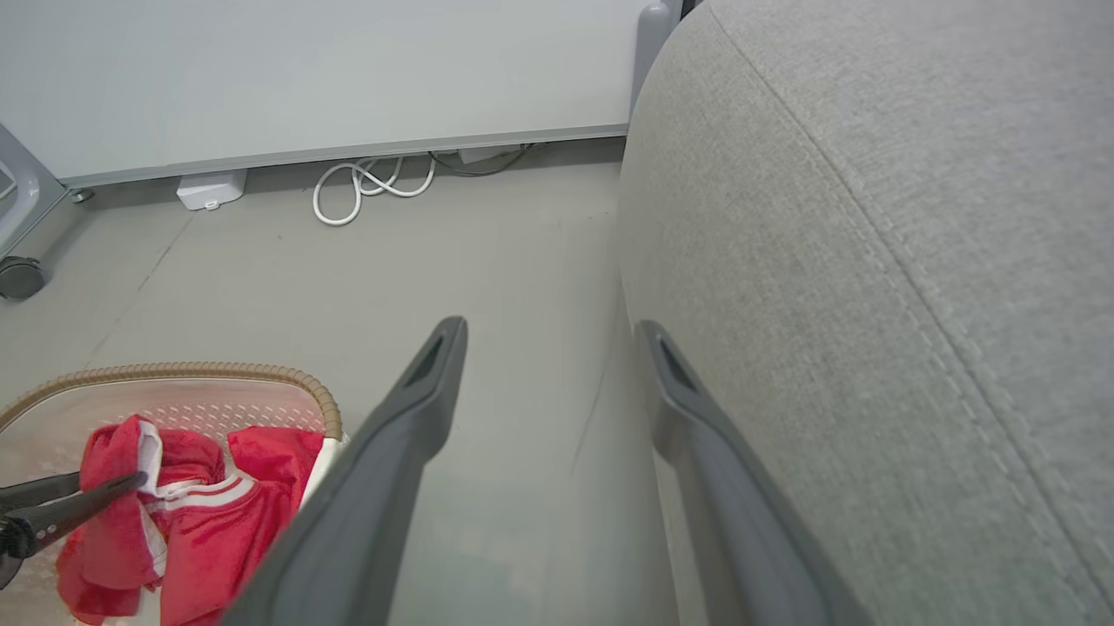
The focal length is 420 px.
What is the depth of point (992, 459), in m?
0.091
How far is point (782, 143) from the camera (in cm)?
17.3
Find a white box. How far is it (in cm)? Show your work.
Position in the image: (210, 190)
Edges: (177, 195), (242, 188)
Apparent size = √((242 − 177)² + (195 − 188)²) = 65 px
True size ≈ 9.9 cm
Distance from the camera = focal length × true size ÷ apparent size = 420 × 9.9 ÷ 65 = 64.0 cm
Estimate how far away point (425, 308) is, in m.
0.545
